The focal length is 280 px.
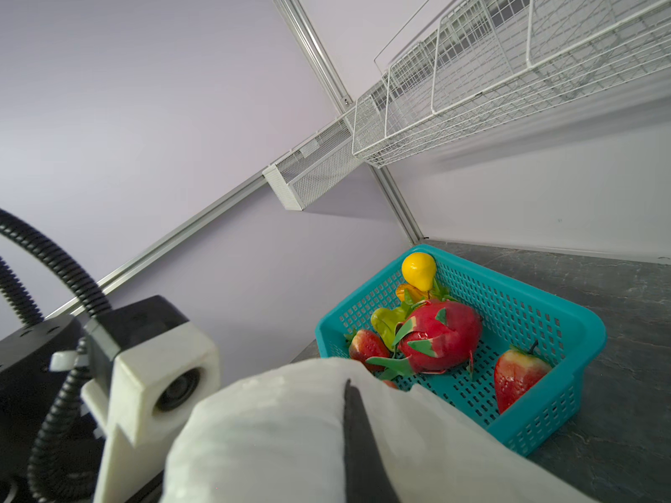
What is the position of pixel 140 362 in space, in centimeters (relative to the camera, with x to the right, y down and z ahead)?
(-6.9, 3.7, 10.3)

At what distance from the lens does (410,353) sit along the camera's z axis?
0.408m

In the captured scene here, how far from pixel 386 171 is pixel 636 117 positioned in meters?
0.526

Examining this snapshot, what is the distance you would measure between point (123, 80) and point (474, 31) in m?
0.651

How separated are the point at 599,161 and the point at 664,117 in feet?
0.254

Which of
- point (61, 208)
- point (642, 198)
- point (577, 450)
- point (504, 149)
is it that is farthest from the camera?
point (61, 208)

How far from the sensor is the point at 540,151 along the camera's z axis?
17.14 inches

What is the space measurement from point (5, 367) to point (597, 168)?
601mm

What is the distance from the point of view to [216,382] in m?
0.126

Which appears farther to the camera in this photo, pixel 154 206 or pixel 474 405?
pixel 154 206

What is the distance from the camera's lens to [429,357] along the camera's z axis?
38.7 centimetres

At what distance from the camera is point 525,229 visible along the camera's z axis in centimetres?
54.0

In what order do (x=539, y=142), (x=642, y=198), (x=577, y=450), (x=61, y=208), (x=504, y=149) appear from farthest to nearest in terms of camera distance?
(x=61, y=208)
(x=504, y=149)
(x=539, y=142)
(x=642, y=198)
(x=577, y=450)

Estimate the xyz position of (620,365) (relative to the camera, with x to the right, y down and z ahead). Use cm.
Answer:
(31.3, 11.7, 30.8)

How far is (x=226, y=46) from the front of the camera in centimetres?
64.0

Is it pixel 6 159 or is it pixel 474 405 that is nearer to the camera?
pixel 474 405

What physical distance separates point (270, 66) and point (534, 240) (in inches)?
27.23

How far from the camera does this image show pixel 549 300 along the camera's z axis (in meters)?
0.295

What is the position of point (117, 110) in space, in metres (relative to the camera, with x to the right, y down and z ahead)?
(-0.440, -0.266, 0.567)

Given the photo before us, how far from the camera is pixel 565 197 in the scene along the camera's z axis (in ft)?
1.458

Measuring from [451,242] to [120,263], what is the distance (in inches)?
29.46

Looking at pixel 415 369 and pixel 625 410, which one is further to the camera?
pixel 415 369

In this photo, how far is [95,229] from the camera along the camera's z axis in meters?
0.565
